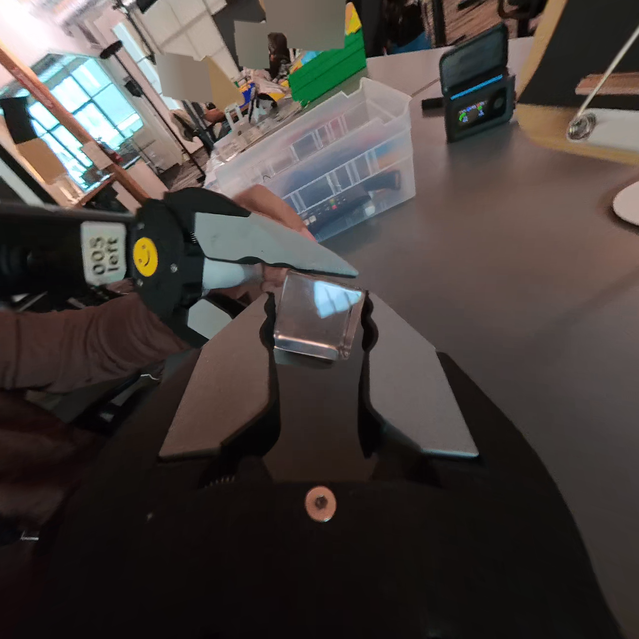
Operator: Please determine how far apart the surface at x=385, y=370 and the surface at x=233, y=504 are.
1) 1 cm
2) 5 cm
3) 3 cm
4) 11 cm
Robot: 2)
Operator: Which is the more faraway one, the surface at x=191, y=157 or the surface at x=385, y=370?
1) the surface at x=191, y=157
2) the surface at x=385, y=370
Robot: 1)
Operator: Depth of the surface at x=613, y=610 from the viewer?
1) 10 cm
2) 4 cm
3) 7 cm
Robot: 1)
